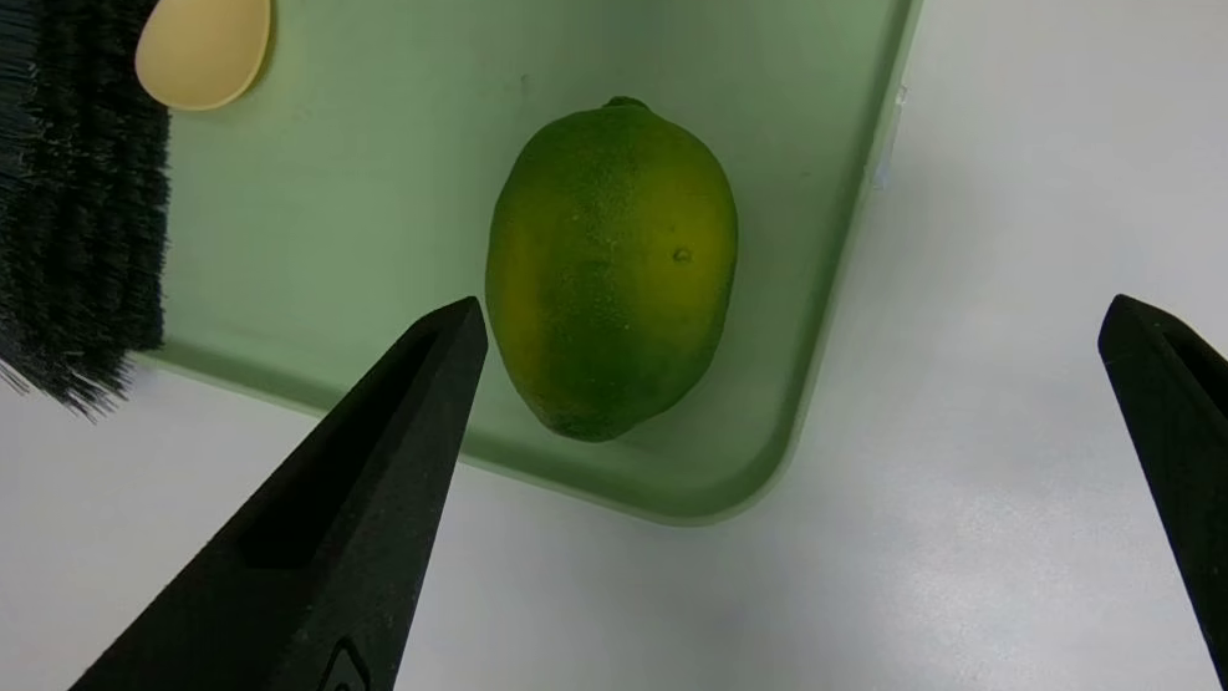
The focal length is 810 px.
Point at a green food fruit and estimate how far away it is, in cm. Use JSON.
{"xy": [611, 248], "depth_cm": 17.9}
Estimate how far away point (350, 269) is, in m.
0.25
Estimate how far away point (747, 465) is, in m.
0.24
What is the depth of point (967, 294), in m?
0.23
